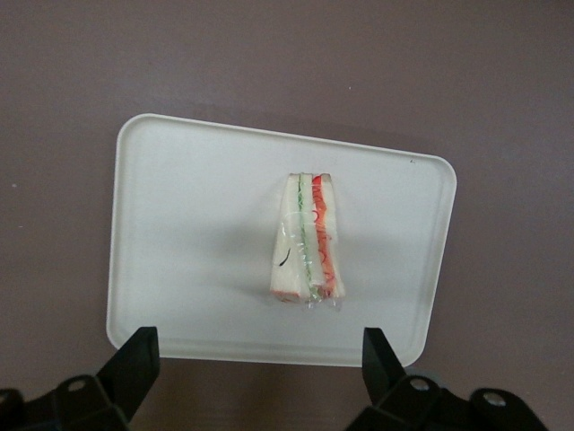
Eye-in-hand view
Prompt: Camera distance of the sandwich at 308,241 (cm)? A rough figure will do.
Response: About 35 centimeters

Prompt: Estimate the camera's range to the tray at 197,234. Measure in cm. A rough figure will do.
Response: About 38 centimeters

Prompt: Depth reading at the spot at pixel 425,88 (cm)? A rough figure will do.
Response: About 39 centimeters

